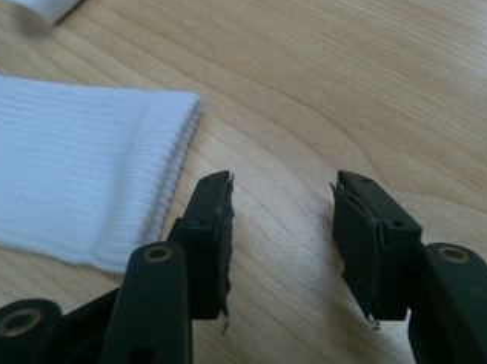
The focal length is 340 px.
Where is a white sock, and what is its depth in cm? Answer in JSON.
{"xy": [57, 155], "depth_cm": 13.2}
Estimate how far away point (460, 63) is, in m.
0.14
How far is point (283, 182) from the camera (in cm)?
12.4
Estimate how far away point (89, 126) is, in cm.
13.4
